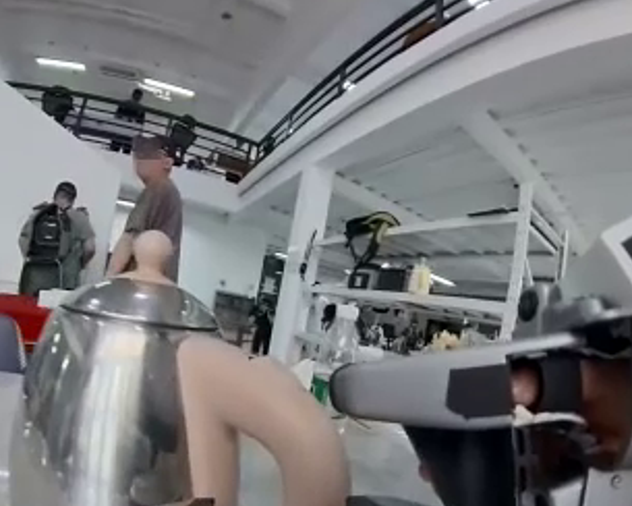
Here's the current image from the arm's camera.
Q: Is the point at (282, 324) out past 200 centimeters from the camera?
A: Yes.
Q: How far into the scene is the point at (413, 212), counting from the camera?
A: Its depth is about 455 centimeters.
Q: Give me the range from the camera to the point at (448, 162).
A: About 300 centimeters.
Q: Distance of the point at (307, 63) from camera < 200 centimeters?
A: No.
